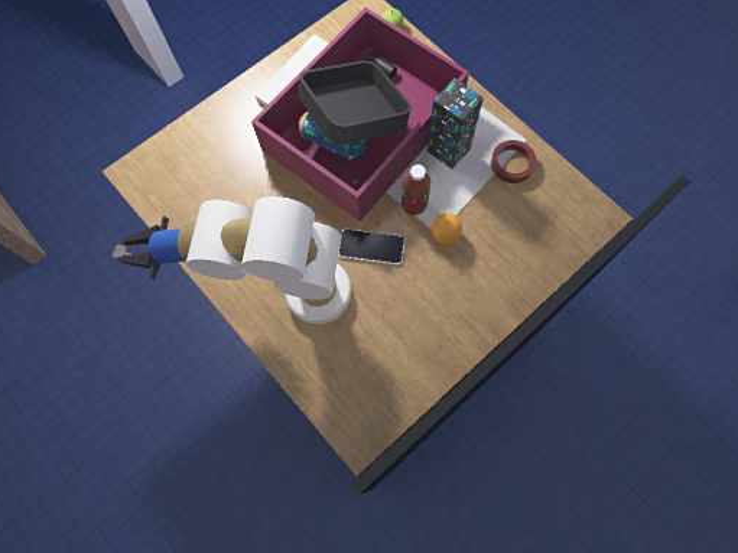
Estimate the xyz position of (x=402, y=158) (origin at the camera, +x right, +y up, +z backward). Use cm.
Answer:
(7.4, 26.3, -131.7)

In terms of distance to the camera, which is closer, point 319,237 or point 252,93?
point 319,237

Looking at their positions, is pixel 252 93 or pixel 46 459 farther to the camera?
pixel 46 459

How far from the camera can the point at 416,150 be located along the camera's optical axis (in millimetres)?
1371

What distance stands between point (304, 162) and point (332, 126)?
11.9 cm

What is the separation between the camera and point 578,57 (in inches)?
103.08

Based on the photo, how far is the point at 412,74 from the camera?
57.95 inches

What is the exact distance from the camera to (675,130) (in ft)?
8.15

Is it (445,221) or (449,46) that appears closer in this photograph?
(445,221)

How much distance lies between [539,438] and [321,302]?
121.8 cm

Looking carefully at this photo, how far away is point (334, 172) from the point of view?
138.9 centimetres

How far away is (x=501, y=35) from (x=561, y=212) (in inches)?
64.12

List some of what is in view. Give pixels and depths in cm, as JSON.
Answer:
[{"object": "tray", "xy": [353, 101], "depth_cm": 132.4}, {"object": "phone", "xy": [371, 246], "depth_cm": 132.3}, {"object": "box", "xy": [454, 123], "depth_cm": 123.0}]

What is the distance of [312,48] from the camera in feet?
4.88

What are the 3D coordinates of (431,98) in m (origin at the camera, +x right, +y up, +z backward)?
(0.152, 0.435, -1.451)

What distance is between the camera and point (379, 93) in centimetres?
135.9

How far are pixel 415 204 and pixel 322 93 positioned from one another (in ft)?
1.06

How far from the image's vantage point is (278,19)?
8.931ft
